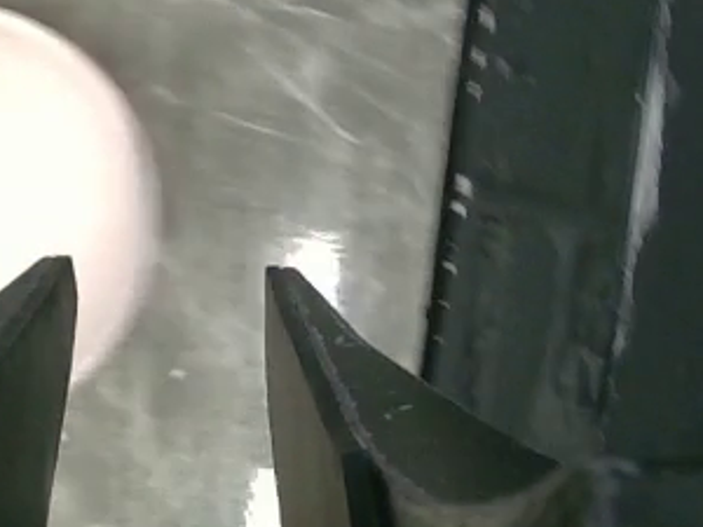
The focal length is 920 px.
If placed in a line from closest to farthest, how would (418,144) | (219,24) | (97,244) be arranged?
(97,244), (219,24), (418,144)

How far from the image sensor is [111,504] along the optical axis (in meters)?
0.31

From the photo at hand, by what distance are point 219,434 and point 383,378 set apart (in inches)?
8.77

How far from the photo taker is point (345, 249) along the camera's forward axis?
1.037 ft

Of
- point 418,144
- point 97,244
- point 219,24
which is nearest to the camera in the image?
point 97,244

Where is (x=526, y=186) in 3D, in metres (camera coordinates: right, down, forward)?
(0.059, -0.027, 0.326)

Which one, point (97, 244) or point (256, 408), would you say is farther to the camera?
point (256, 408)

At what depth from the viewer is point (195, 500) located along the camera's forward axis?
1.028 feet

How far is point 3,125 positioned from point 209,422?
0.12 m

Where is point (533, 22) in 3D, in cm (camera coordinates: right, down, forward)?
(6.2, -8.3, 32.1)

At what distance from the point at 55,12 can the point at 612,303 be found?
214mm

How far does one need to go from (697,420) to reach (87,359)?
217mm

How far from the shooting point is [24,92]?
0.26m

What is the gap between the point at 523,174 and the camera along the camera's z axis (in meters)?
0.33

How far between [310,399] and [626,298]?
10.34 inches

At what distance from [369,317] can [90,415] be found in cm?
10.0

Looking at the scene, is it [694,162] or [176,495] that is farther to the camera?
[694,162]

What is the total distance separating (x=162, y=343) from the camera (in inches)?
11.99

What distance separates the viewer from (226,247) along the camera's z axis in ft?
1.00

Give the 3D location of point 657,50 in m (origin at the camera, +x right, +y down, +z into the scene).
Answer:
(0.105, -0.074, 0.330)

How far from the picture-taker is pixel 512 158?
1.064ft

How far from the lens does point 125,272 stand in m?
0.25

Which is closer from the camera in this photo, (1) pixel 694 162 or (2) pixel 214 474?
(2) pixel 214 474
